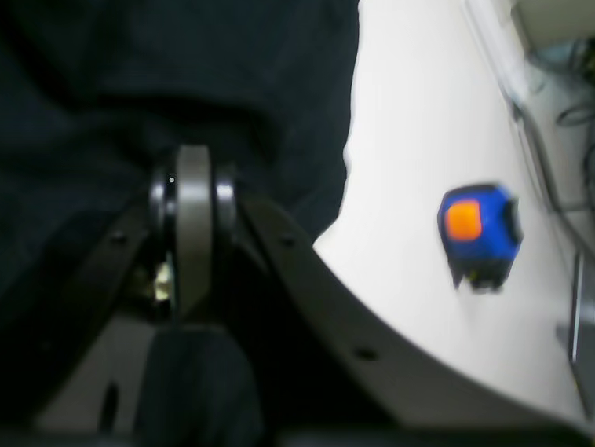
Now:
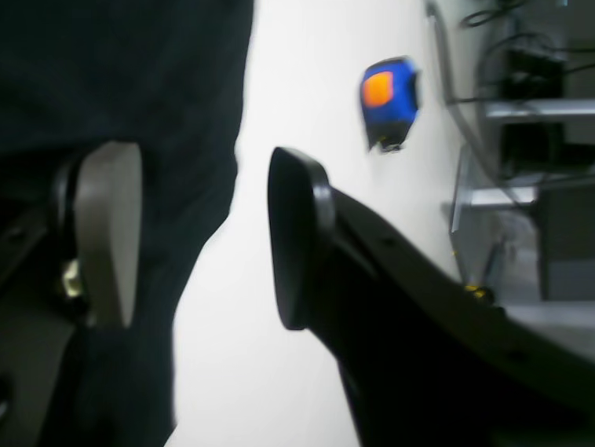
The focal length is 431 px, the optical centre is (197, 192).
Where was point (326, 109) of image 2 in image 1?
[402, 249]
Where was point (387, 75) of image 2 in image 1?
[473, 205]
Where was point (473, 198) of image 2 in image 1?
[594, 313]
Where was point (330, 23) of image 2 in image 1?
[401, 152]
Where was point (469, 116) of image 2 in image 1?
[579, 223]
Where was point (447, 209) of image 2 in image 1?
[563, 333]
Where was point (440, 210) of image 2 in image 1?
[556, 336]
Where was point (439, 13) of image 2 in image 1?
[529, 115]
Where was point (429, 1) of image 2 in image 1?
[516, 104]
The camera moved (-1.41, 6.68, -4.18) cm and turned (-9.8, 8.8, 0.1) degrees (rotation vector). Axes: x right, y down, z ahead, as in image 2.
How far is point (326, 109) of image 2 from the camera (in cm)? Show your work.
In image 1: (402, 249)
Lens distortion: small
With the camera's turn undone = (402, 249) rotated by (9.8, -8.8, -0.1) degrees = (325, 173)
Parallax in y = 173 - 109 = 64 px
Pixels from centre = 173 - 192 = -19 px
Depth = (focal length * move down - pixels from centre * move ahead) / parallax = (431 * 6.68 - (-19) * (-4.18)) / 64 = (2879.08 - 79.42) / 64 = 2799.66 / 64 = 43.7 cm
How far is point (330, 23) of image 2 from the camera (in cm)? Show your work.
In image 1: (401, 152)
Lens distortion: small
With the camera's turn undone = (401, 152) rotated by (9.8, -8.8, -0.1) degrees = (329, 80)
Parallax in y = 80 - 23 = 57 px
Pixels from centre = 80 - 192 = -112 px
Depth = (focal length * move down - pixels from centre * move ahead) / parallax = (431 * 6.68 - (-112) * (-4.18)) / 57 = (2879.08 - 468.16) / 57 = 2410.92 / 57 = 42.3 cm
